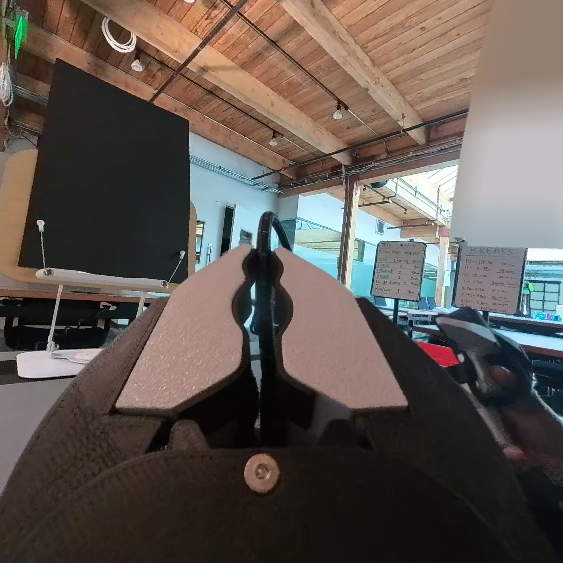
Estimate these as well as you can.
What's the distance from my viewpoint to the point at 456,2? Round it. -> 8 feet.
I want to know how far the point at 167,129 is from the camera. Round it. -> 2 feet.
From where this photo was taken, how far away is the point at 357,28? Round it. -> 9 feet from the camera.
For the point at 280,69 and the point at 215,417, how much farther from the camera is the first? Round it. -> About 11 feet.
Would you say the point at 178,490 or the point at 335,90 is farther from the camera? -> The point at 335,90 lies farther out.
